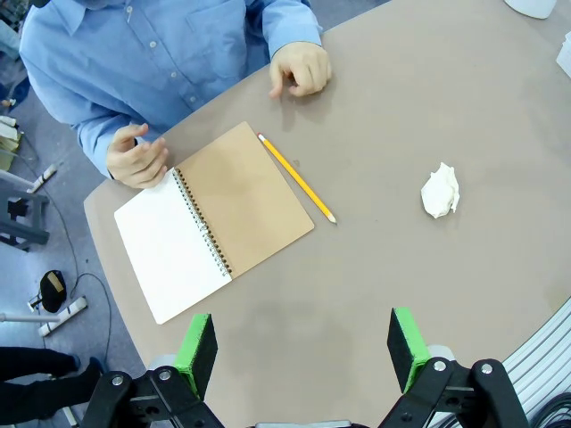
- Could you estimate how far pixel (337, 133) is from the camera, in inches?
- Pixel (337, 133) lies at roughly 18.2 inches from the camera.
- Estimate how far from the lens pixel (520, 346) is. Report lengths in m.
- The depth of pixel (520, 346) is 0.345 meters.
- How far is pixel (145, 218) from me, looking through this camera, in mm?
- Pixel (145, 218) appears at a camera distance of 499 millimeters.
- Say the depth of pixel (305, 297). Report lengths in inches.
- The estimated depth of pixel (305, 297) from the camera is 16.8 inches.
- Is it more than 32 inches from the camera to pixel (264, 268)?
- No.
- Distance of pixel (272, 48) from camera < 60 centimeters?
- Yes.
